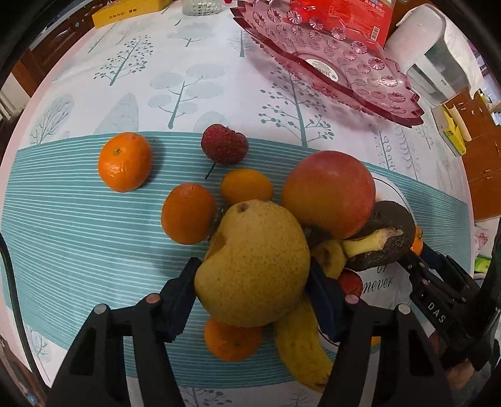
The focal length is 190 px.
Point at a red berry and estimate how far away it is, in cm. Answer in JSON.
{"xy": [224, 143], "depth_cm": 12.8}
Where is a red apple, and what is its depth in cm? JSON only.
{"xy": [329, 193], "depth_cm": 10.4}
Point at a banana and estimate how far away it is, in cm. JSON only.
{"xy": [300, 351], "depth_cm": 10.6}
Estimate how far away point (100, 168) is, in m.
0.106
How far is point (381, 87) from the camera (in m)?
0.195
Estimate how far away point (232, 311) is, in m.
0.080
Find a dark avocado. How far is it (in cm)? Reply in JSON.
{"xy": [391, 241], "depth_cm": 11.4}
